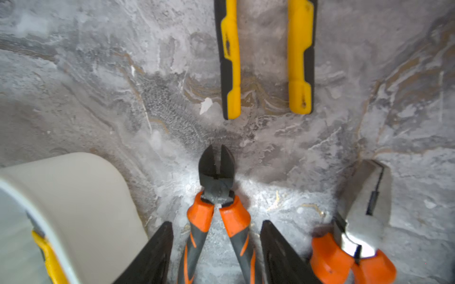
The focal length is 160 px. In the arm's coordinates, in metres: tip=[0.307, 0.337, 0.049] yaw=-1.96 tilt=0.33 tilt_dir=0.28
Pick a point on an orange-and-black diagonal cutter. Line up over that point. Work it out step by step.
Orange-and-black diagonal cutter: at (217, 193)
Where the gripper would land: (225, 212)
Offset right in the picture ≈ -0.006 m
Offset up in the picture ≈ 0.010 m
Picture right, in the arm's axes = (cos(yaw), sin(yaw)) = (cos(-1.96), sin(-1.96)) = (-0.379, -0.925)
Picture up, in the arm's axes = (-sin(yaw), cos(yaw)) = (0.925, -0.379)
Move = offset right × picture right + offset up × picture up = -0.006 × (-0.379, -0.925) + 0.010 × (0.925, -0.379) = (0.012, 0.002) m
Goal = tip + move = (0.307, 0.337) + (0.012, 0.002) = (0.319, 0.339) m
Distance to move = √(0.012² + 0.002²) = 0.012 m
Lined up to begin with (within 0.02 m)? 0.012 < 0.02, so yes
